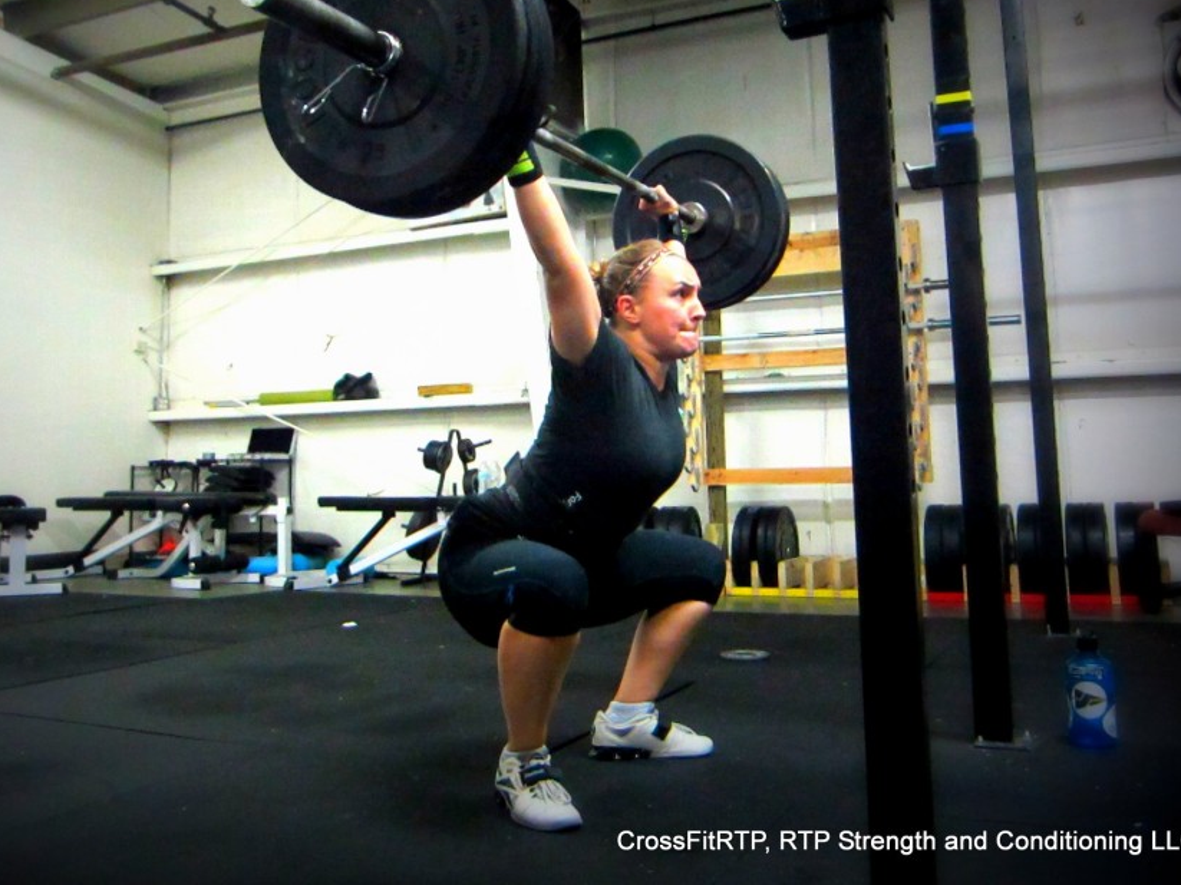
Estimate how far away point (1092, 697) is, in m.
1.914
